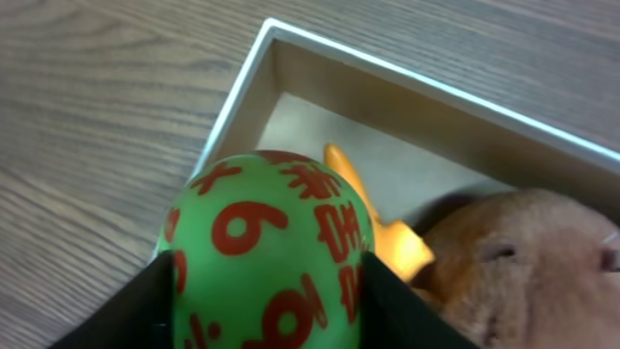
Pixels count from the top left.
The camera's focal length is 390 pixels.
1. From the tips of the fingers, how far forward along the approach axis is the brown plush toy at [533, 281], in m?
Roughly 0.027 m ahead of the tips.
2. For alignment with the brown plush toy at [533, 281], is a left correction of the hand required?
No.
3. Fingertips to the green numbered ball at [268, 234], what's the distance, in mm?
About 22 mm straight-line.
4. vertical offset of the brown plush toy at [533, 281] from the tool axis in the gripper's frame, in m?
It's 0.030 m down in the gripper's frame.
